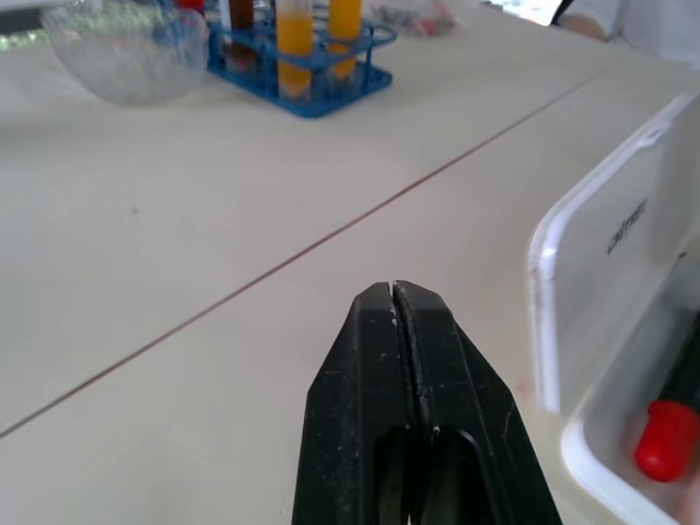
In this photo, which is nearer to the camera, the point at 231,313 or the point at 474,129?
the point at 231,313

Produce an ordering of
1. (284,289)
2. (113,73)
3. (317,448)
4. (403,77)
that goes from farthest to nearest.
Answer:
(403,77), (113,73), (284,289), (317,448)

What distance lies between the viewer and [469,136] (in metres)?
0.365

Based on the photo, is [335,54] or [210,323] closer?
[210,323]

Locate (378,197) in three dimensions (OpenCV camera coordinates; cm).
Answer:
(1.9, -4.5, 29.2)

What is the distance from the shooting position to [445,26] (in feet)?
1.814

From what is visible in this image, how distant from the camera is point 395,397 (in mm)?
62

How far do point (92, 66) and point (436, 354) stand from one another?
1.246ft

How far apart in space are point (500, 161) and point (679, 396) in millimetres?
208

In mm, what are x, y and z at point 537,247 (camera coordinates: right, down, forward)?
(58, -5, 133)

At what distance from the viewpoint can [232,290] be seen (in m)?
0.226

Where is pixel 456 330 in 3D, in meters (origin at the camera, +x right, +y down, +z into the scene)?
(0.018, 0.011, 0.074)

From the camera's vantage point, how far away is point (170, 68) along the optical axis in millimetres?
362

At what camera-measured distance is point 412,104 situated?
398mm

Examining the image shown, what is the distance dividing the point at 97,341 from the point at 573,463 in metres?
0.210

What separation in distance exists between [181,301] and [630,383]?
0.222m

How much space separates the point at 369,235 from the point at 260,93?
196 millimetres

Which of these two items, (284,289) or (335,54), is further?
(335,54)

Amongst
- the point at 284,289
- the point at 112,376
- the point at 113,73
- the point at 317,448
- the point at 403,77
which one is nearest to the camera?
the point at 317,448

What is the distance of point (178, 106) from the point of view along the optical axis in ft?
1.173

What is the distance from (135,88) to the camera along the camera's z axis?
1.128ft

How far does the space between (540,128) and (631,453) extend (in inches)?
11.50

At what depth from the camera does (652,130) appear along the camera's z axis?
7.46 inches
